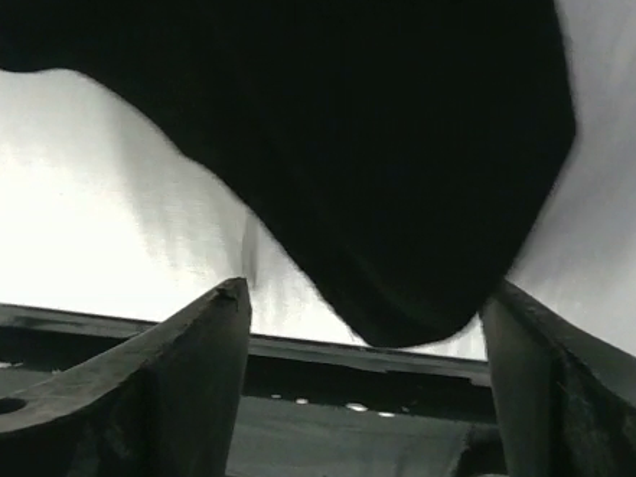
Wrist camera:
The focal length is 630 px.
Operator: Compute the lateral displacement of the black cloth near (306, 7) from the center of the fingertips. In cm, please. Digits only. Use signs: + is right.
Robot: -1.0
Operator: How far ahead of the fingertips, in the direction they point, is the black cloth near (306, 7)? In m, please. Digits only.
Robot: 0.015
